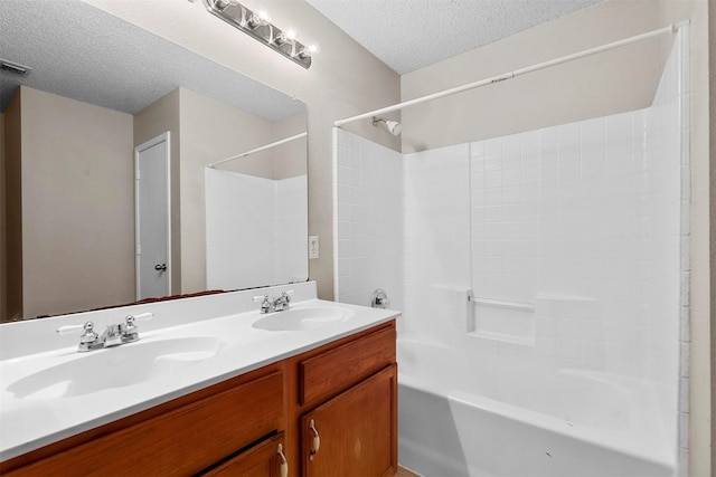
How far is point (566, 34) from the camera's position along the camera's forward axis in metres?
1.93

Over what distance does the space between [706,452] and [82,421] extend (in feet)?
4.98

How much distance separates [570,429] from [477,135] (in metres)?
1.70

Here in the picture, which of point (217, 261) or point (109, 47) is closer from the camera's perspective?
point (109, 47)

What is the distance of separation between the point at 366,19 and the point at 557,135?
49.9 inches

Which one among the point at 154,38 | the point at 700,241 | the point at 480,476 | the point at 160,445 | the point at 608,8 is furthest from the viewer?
the point at 608,8

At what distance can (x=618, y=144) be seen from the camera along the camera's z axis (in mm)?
1751

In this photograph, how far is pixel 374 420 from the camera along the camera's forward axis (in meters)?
1.29

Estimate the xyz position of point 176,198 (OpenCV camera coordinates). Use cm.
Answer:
(-68, -15, 126)

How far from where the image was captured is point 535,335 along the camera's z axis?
6.40 ft

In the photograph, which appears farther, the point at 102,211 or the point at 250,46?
the point at 250,46

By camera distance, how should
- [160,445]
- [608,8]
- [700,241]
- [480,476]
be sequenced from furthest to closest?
[608,8], [480,476], [700,241], [160,445]

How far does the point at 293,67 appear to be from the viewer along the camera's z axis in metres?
1.70

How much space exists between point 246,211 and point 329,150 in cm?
63

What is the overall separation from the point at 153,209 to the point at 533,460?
1701 mm

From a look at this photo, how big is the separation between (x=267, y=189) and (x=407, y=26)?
1.29m

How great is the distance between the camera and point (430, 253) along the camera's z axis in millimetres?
2385

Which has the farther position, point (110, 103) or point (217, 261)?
point (217, 261)

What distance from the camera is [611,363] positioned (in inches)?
69.1

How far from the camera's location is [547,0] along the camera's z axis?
179cm

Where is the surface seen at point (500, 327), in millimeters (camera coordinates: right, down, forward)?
(896, 562, 2109)

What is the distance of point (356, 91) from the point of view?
2.08 meters

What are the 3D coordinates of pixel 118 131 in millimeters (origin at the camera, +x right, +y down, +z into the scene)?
(-792, -354, 1108)
